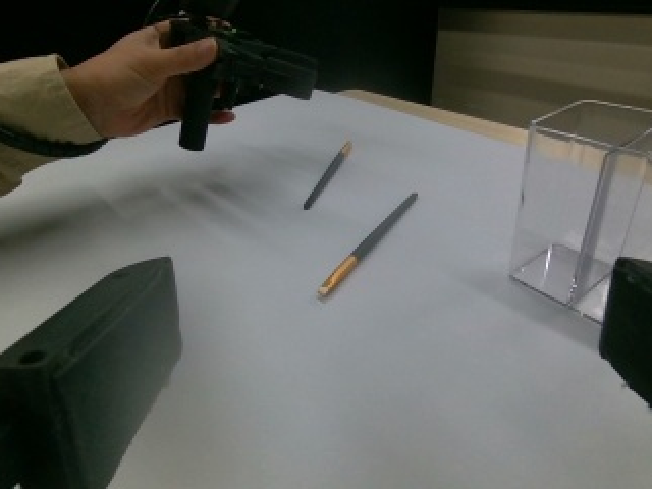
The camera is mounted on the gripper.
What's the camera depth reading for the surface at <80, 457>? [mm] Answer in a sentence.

The depth of the surface at <80, 457> is 59 millimeters.

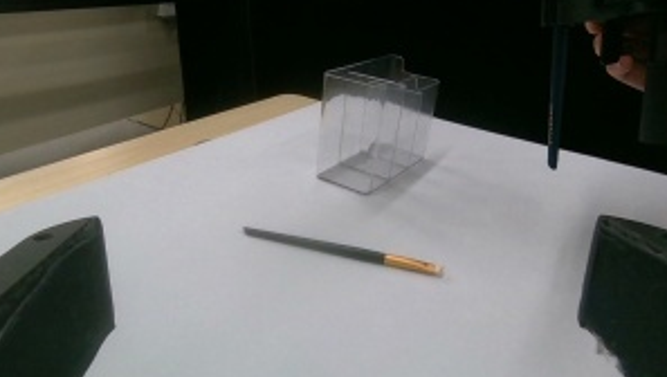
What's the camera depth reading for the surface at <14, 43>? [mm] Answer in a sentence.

The depth of the surface at <14, 43> is 1332 millimeters.

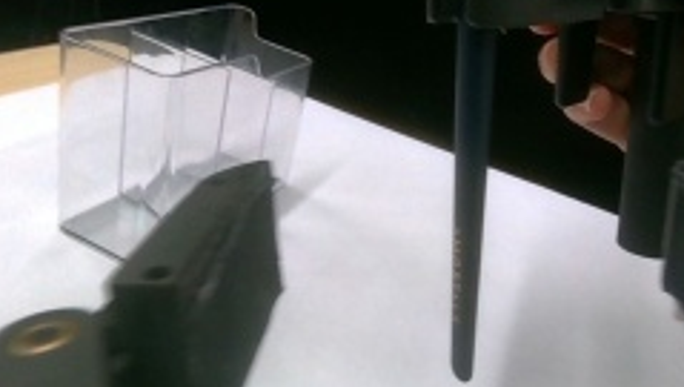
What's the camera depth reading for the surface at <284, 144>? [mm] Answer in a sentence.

The depth of the surface at <284, 144> is 376 millimeters.

